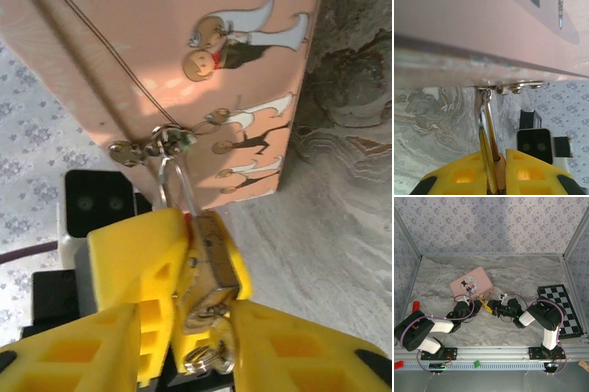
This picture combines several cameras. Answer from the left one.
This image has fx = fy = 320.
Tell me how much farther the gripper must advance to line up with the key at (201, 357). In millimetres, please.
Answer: 14 mm
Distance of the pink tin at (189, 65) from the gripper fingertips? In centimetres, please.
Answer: 7.9 cm
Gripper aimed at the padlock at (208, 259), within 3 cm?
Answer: yes
